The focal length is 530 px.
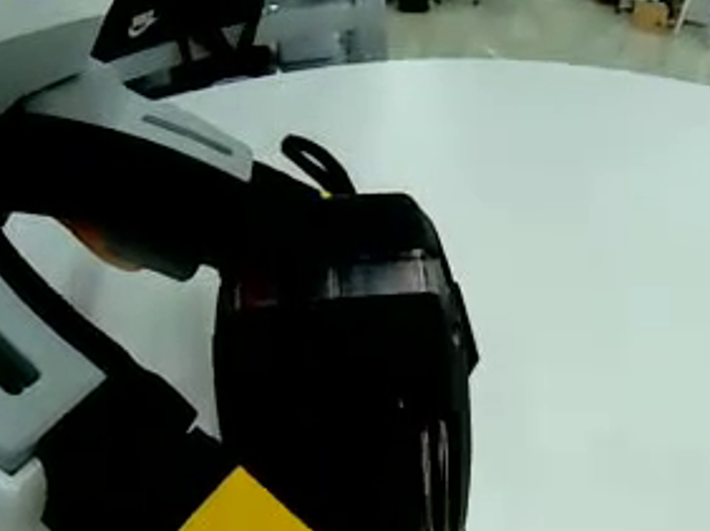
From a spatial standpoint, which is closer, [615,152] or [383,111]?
[615,152]

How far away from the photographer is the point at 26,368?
7.2 centimetres

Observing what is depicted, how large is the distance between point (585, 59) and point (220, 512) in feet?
10.395

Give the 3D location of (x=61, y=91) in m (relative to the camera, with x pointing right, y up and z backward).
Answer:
(-0.080, 0.053, -0.128)

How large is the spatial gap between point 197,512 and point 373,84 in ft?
1.266

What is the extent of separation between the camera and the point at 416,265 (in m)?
0.099

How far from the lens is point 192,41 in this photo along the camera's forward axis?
96.3 centimetres

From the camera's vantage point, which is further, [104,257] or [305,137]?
[305,137]

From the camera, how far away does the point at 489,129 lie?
318mm

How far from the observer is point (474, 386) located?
16.9 cm

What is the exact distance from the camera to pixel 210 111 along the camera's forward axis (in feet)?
1.342

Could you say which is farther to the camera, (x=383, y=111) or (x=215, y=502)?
(x=383, y=111)

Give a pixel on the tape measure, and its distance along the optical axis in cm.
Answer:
[338, 393], 9.0 cm

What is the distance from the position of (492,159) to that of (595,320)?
126 millimetres

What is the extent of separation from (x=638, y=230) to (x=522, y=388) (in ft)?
0.383

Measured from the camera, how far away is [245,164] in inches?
5.79

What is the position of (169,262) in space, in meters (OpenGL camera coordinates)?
(-0.054, 0.003, -0.151)

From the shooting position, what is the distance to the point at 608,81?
41.1cm
